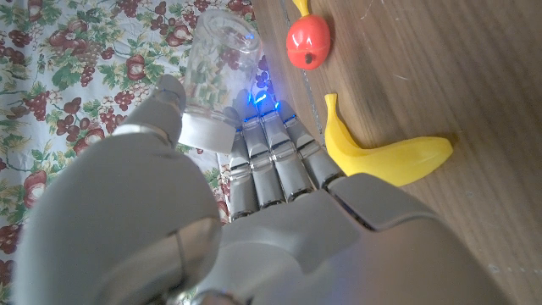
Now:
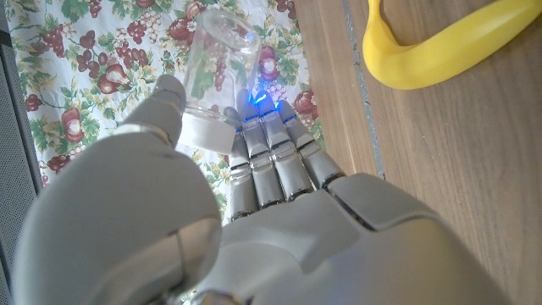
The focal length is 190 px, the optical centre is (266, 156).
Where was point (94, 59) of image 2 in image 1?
[75, 124]
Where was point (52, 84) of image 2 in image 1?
[23, 146]
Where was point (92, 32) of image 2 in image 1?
[79, 99]
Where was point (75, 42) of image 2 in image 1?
[59, 108]
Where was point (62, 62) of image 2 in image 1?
[40, 125]
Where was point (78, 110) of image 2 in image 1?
[46, 173]
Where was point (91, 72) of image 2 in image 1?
[70, 136]
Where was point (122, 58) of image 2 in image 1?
[105, 123]
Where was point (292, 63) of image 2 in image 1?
hidden
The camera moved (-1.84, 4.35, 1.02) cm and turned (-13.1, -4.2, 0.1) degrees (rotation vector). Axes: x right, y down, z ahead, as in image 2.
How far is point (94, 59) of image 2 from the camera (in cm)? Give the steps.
In image 1: (75, 124)
Lens distortion: small, but non-square pixels can throw off triangulation
Estimated depth ≈ 55.0 cm
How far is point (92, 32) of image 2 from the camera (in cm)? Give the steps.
In image 1: (79, 99)
Lens distortion: small, but non-square pixels can throw off triangulation
Estimated depth ≈ 55.5 cm
